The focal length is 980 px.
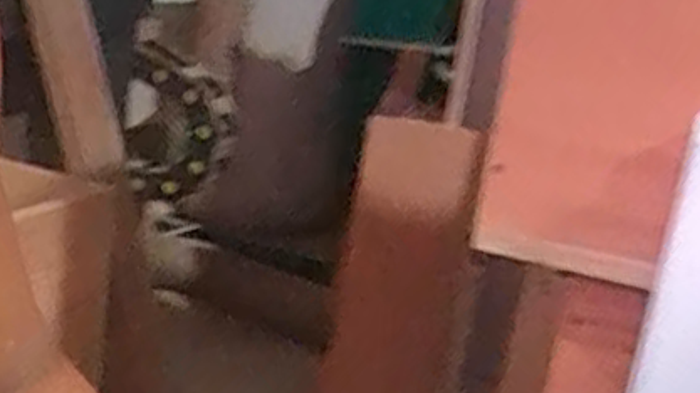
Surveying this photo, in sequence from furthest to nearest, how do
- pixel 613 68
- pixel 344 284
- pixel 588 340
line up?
pixel 344 284, pixel 613 68, pixel 588 340

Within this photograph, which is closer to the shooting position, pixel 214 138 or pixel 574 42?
pixel 574 42

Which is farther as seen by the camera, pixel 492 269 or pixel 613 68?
pixel 492 269

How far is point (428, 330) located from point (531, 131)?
22.81 inches

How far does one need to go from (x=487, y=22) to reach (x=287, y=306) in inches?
24.95

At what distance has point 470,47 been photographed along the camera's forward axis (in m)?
1.60

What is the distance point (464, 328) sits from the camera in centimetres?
155.6

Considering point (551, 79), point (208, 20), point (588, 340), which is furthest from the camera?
point (208, 20)

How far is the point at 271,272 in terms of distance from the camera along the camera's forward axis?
1887 millimetres

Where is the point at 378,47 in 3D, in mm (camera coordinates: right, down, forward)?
(59, -309, 2057)

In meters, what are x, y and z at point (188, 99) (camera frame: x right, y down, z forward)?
(-0.304, -0.182, 1.841)

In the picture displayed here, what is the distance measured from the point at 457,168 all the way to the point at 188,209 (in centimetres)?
77.9

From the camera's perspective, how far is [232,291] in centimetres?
191.2

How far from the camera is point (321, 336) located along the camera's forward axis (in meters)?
1.74

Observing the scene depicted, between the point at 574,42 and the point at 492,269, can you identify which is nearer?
the point at 574,42

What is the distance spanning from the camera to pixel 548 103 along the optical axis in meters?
1.08

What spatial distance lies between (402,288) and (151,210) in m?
0.72

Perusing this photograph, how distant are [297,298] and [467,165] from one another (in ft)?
1.43

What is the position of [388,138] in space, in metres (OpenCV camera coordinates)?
(0.065, -0.097, 1.659)

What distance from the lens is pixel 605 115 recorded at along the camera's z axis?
979mm

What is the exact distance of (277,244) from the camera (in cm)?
198.5

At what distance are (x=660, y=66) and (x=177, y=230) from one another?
4.556ft

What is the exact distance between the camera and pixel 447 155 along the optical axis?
158.9 cm
